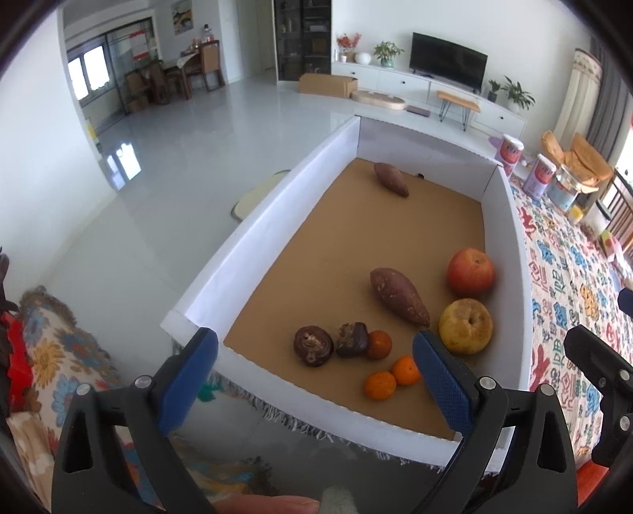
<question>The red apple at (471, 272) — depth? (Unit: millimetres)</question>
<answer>255</answer>
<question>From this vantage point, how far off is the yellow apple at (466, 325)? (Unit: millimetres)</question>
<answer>214</answer>
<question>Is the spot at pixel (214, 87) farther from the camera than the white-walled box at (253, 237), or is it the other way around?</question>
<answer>spot at pixel (214, 87)</answer>
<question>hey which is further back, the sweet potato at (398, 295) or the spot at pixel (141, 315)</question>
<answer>spot at pixel (141, 315)</answer>
